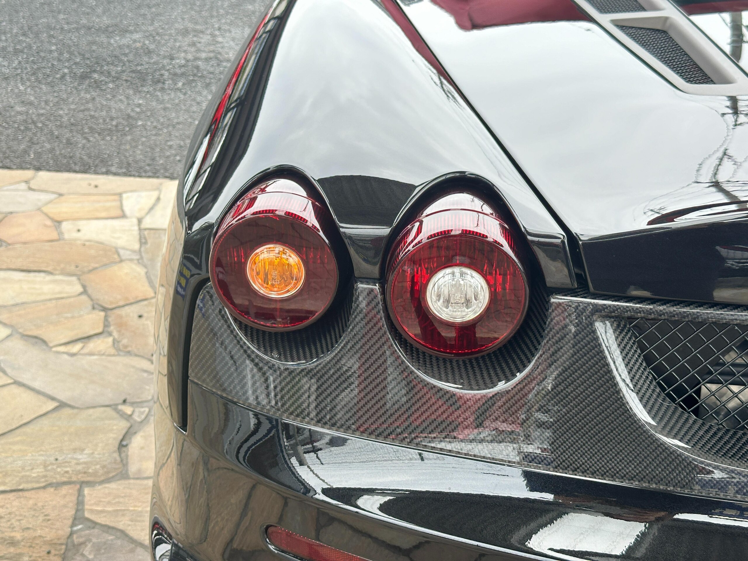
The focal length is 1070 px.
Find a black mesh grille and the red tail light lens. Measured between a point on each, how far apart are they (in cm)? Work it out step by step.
Black mesh grille: at (667, 52), depth: about 140.5 cm
Red tail light lens: at (457, 279), depth: about 117.9 cm
Difference across the image: about 42.0 cm
Depth difference = 140.5 - 117.9 = 22.6 cm
Distance = sqrt(difference across the image^2 + depth difference^2) = sqrt(42.0^2 + 22.6^2) = 47.7 cm
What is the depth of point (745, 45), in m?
1.42
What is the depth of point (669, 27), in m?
1.49
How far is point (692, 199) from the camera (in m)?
1.15
